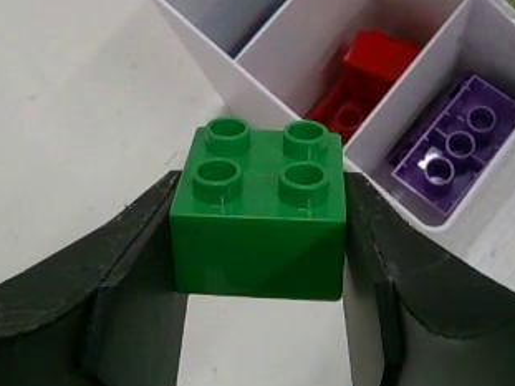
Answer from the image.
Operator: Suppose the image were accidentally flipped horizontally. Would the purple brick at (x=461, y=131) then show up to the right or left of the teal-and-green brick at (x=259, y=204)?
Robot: Left.
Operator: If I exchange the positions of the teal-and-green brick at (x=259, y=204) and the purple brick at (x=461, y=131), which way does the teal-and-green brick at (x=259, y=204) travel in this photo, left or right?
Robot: Right.
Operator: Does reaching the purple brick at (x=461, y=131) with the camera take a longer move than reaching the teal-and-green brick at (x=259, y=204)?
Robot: Yes.
